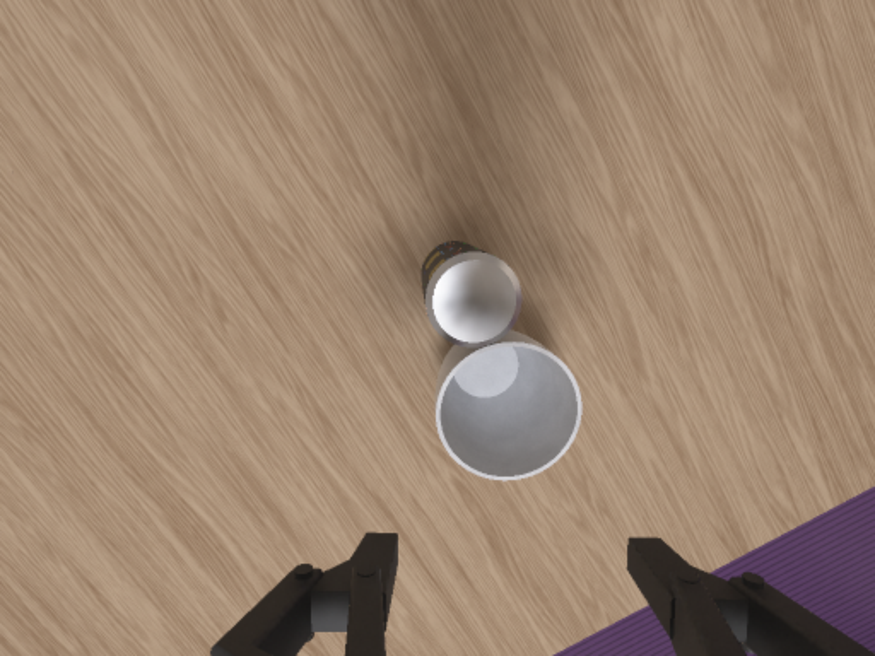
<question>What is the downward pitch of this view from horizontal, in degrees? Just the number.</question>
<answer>77</answer>
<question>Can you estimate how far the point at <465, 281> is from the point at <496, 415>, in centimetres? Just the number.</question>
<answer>16.4</answer>
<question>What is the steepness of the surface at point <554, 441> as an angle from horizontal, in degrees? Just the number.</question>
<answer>88</answer>
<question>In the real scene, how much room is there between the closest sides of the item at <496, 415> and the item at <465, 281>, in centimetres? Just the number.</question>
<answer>0.7</answer>
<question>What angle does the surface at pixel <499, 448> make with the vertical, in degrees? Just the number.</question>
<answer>5</answer>
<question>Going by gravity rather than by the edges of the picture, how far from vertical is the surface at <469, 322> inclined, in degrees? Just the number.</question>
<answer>90</answer>
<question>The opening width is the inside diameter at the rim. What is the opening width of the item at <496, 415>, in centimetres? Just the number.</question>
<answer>8.6</answer>
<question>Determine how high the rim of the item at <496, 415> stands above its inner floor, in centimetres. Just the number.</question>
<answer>10.2</answer>
